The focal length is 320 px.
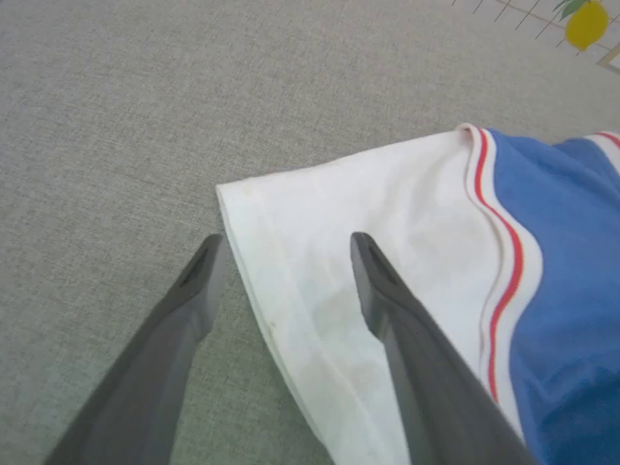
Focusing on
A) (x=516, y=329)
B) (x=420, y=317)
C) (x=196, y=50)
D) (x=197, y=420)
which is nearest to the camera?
(x=420, y=317)

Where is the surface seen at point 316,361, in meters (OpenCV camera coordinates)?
(0.003, 0.049, 0.123)

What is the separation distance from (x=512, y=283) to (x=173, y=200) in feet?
0.509

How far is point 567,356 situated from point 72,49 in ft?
0.963

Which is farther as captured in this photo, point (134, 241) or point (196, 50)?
point (196, 50)

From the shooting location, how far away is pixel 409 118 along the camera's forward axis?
184 mm

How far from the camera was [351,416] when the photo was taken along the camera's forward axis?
11.9 cm

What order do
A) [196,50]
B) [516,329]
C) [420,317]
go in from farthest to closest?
[196,50] > [516,329] > [420,317]

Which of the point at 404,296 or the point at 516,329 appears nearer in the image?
the point at 404,296

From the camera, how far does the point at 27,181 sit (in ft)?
0.414

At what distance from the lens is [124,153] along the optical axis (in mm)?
139

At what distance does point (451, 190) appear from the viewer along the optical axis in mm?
162

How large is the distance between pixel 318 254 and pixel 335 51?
13.7cm

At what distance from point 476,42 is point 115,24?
0.834 ft

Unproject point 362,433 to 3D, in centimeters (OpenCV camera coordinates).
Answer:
(1.9, 7.3, 11.8)

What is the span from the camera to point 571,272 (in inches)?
6.21

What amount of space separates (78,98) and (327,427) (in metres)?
0.191

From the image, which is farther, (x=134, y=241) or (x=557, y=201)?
(x=557, y=201)

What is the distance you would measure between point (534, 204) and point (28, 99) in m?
0.268

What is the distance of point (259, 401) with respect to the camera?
0.380 ft

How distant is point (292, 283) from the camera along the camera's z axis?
5.16 inches

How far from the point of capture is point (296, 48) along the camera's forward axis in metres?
0.188

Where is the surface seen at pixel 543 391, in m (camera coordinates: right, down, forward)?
(0.095, 0.065, 0.136)
